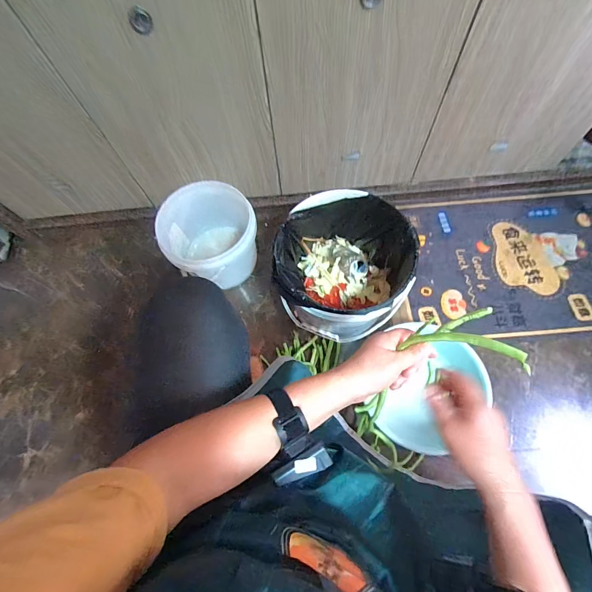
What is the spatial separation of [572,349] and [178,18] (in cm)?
120.3

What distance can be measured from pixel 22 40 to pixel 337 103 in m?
0.665

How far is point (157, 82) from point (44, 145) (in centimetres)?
40.7

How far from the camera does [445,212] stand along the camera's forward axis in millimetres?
1093

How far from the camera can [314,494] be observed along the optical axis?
1.495 feet

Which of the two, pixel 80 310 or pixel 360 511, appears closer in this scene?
pixel 360 511

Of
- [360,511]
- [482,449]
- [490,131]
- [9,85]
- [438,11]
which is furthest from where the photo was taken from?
[490,131]

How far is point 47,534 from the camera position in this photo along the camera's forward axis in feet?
0.685

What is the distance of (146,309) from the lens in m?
1.079

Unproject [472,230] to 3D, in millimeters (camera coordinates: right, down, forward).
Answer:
(564, -208, 1063)

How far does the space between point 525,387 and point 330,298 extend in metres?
0.578

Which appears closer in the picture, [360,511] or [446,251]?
[360,511]

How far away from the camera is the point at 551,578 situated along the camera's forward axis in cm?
29.5

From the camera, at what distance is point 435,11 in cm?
62.4

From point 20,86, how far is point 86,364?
0.694m

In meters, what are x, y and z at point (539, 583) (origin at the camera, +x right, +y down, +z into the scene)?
(0.213, 0.251, 0.291)

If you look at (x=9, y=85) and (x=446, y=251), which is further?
(x=446, y=251)

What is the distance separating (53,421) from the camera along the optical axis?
2.845 ft

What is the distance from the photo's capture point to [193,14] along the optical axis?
23.76 inches

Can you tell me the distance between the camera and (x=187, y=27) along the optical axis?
0.624m

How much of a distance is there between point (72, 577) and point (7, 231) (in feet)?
4.056

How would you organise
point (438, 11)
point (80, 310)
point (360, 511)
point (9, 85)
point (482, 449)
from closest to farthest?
point (482, 449) → point (360, 511) → point (438, 11) → point (9, 85) → point (80, 310)

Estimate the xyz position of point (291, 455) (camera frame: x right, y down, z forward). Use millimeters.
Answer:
(-5, 181, 379)
